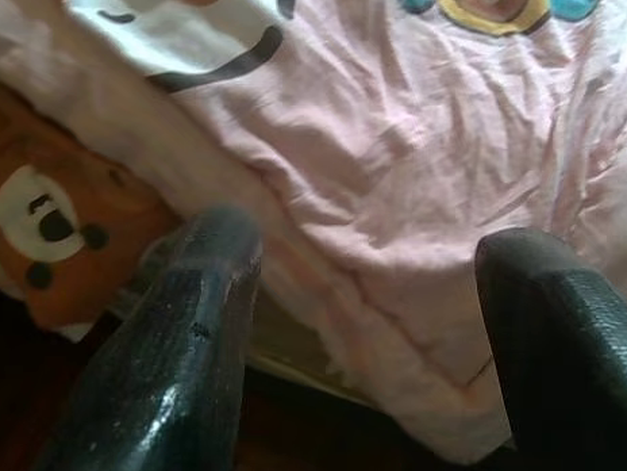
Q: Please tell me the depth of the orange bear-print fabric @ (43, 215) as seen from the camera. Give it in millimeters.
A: 305 millimeters
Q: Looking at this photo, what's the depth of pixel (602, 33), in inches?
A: 12.3 inches
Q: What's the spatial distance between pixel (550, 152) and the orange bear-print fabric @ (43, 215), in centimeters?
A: 27.6 centimeters
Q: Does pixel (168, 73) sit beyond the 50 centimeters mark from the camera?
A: nope
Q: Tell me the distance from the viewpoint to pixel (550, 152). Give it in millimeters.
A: 276 millimeters
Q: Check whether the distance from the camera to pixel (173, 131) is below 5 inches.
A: nope
